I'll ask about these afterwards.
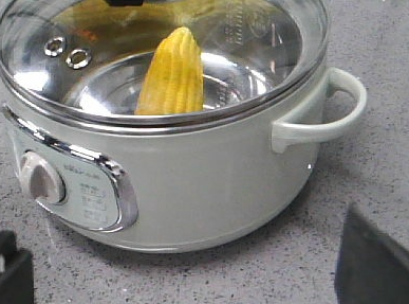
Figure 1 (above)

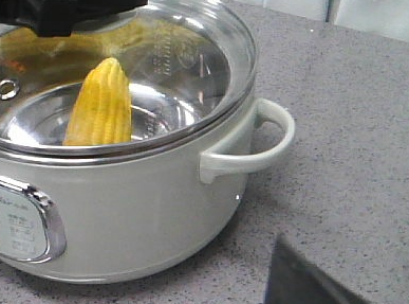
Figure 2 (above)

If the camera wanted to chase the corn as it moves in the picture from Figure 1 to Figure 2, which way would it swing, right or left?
left
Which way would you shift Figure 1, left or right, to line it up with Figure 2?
left
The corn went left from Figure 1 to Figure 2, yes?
yes
